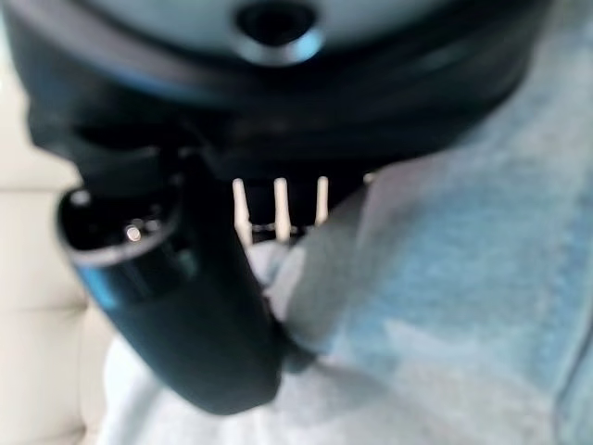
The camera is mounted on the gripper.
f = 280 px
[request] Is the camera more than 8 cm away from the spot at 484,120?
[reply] no
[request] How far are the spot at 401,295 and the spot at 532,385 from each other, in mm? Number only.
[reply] 40
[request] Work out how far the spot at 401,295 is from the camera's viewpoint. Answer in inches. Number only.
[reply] 3.2
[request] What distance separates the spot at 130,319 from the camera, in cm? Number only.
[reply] 5.8
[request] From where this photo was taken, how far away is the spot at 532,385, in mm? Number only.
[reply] 73
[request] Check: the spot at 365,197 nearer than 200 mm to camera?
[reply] yes
